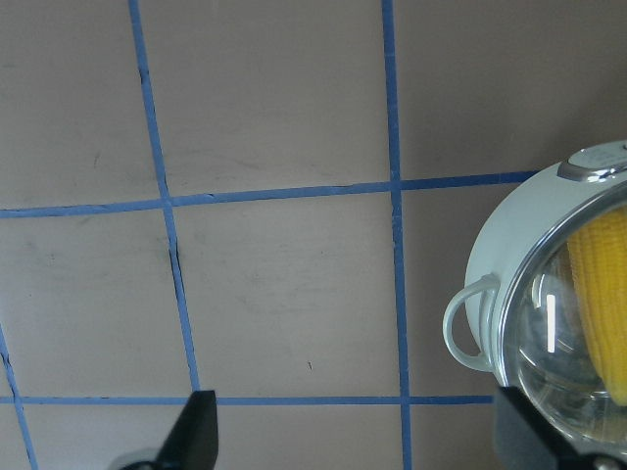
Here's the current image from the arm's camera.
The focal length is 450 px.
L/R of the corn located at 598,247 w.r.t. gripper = Right.
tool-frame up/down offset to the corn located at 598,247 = Up 29 mm.
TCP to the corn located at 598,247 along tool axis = 190 mm.
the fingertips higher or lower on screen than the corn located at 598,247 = Lower.
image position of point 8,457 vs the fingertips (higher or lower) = Lower.
